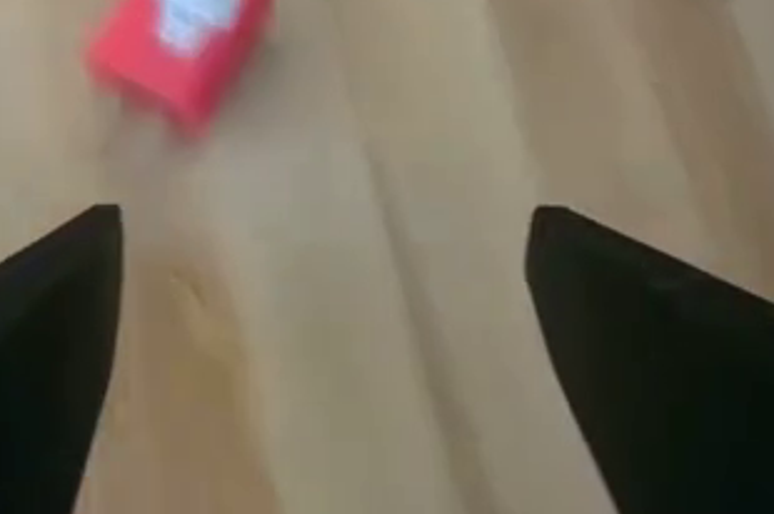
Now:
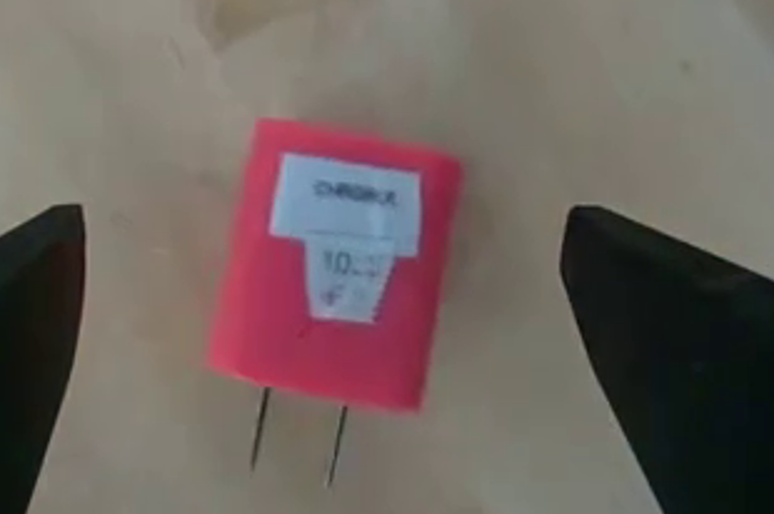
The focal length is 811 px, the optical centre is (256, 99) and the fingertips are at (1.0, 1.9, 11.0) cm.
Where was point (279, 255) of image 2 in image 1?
[150, 0]
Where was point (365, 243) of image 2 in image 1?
[201, 10]
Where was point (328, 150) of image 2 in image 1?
out of view
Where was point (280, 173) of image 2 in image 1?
out of view
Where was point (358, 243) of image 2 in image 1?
[196, 9]
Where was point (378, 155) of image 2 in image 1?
out of view
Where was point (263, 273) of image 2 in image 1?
[138, 5]
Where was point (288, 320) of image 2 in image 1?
[143, 37]
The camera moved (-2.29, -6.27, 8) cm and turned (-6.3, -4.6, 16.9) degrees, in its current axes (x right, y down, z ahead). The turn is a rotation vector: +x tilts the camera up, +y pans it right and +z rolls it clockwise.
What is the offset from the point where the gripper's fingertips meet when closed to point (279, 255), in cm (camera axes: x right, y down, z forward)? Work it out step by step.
Same point in image 1: (150, 0)
Lens distortion: small
Without the rotation = (150, 0) rotated by (6.3, 4.6, -16.9) degrees = (176, -63)
Disparity in y = -63 - 255 = -318 px
Pixels from centre = -63 - 99 = -162 px
Depth = (focal length * move down - pixels from centre * move ahead) / disparity = (811 * (-6.27) - (-162) * 8) / (-318) = (-5084.97 - (-1296)) / (-318) = -3788.97 / (-318) = 11.9 cm
Right of the camera = (x - centre x) * depth / focal length = (279 - 256) * 11.9 / 811 = 0.3 cm
Down from the camera = (y - centre y) * depth / focal length = (255 - 99) * 11.9 / 811 = 2.3 cm
Offset = (right, down, depth) - fingertips = (0.3, 2.3, 11.9) - (1.0, 1.9, 11.0) = (-0.7, 0.4, 0.9) cm
Would closing now pinch that exact spot? maybe
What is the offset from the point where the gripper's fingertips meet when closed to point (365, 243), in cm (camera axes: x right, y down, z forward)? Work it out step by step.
Same point in image 1: (201, 10)
Lens distortion: small
Without the rotation = (201, 10) rotated by (6.3, 4.6, -16.9) degrees = (228, -69)
Disparity in y = -69 - 243 = -312 px
Pixels from centre = -69 - 99 = -168 px
Depth = (focal length * move down - pixels from centre * move ahead) / disparity = (811 * (-6.27) - (-168) * 8) / (-312) = (-5084.97 - (-1344)) / (-312) = -3740.97 / (-312) = 12.0 cm
Right of the camera = (x - centre x) * depth / focal length = (365 - 256) * 12.0 / 811 = 1.6 cm
Down from the camera = (y - centre y) * depth / focal length = (243 - 99) * 12.0 / 811 = 2.1 cm
Offset = (right, down, depth) - fingertips = (1.6, 2.1, 12.0) - (1.0, 1.9, 11.0) = (0.6, 0.2, 1.0) cm
Would closing now pinch that exact spot? maybe
